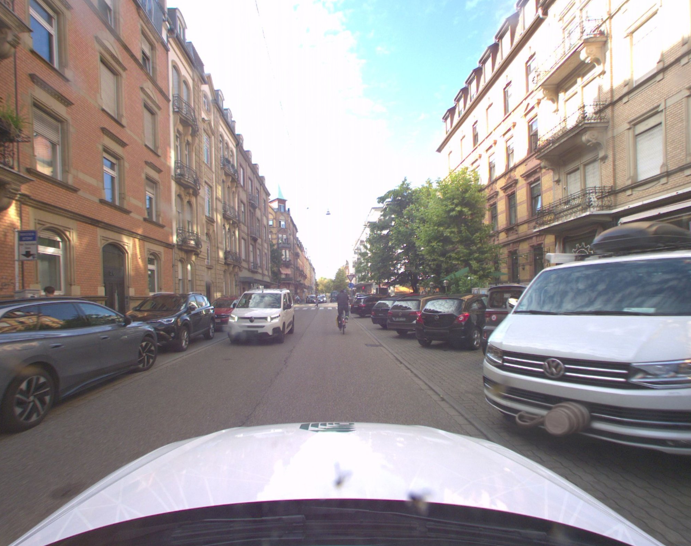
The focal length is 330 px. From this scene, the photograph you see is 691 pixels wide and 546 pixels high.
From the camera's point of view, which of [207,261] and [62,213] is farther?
[207,261]

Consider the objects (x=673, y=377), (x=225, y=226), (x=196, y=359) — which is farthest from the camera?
(x=225, y=226)

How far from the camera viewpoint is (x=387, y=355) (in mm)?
8654

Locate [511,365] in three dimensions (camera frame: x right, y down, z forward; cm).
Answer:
(172, 97, 358)

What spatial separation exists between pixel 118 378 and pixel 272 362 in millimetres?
3055

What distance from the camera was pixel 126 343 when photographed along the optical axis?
18.8ft

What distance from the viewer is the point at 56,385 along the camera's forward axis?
402cm

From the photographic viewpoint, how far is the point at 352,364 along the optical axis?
291 inches

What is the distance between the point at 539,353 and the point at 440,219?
19.1 meters

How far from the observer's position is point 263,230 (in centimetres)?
4155

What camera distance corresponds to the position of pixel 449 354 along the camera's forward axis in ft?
27.9

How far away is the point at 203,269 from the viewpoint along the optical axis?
20918 mm

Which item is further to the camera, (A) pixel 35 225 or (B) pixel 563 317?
(A) pixel 35 225

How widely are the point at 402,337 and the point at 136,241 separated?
452 inches

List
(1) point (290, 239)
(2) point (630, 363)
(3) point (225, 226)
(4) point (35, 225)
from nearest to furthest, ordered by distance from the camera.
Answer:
(2) point (630, 363) → (4) point (35, 225) → (3) point (225, 226) → (1) point (290, 239)

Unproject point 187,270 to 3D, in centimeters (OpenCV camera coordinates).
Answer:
(-906, -12, 1849)

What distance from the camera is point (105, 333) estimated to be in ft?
16.9

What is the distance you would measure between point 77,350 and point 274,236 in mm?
64732

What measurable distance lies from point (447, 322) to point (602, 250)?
458 cm

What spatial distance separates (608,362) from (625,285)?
381 cm

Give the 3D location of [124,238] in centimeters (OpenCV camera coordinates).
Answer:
(-881, -134, 1275)

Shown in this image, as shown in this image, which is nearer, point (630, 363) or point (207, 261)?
point (630, 363)

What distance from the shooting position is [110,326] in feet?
17.6
